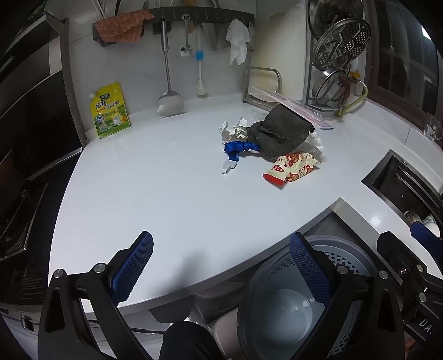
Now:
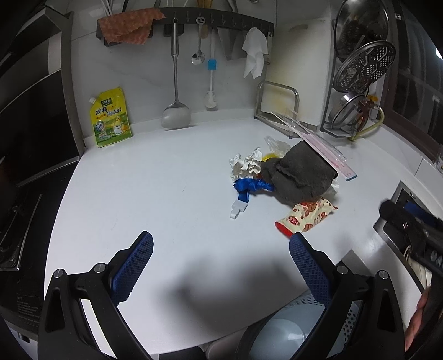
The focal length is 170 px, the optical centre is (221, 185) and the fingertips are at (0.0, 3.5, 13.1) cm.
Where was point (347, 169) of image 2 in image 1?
[323, 124]
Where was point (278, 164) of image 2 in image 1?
[260, 126]
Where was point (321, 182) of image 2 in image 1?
[300, 134]
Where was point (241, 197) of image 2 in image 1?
[231, 158]
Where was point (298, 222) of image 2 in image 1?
[282, 169]
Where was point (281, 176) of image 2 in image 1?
[264, 135]
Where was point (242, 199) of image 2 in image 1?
[232, 159]
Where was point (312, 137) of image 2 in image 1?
[289, 102]
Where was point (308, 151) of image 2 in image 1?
[285, 112]
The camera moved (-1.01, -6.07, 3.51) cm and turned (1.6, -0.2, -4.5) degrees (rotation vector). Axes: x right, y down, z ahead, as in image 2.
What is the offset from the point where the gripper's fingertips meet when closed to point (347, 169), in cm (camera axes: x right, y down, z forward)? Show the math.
In image 1: (323, 124)
Lens distortion: too large to triangulate
Depth ≈ 20.7 cm
Right of the camera ≈ 19.4 cm
Down from the camera ≈ -2.3 cm
Offset = (right, down, depth) − fingertips = (19.4, -2.3, 20.7) − (0.0, 3.5, 13.1) = (19.4, -5.8, 7.6) cm
Between the fingers? no
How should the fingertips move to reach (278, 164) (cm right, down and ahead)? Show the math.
In image 1: (260, 126)
Lens distortion: too large to triangulate
Depth ≈ 26.5 cm
Right of the camera ≈ 9.3 cm
Down from the camera ≈ -3.3 cm
Offset = (right, down, depth) − fingertips = (9.3, -3.3, 26.5) − (0.0, 3.5, 13.1) = (9.3, -6.8, 13.4) cm
Between the fingers? no
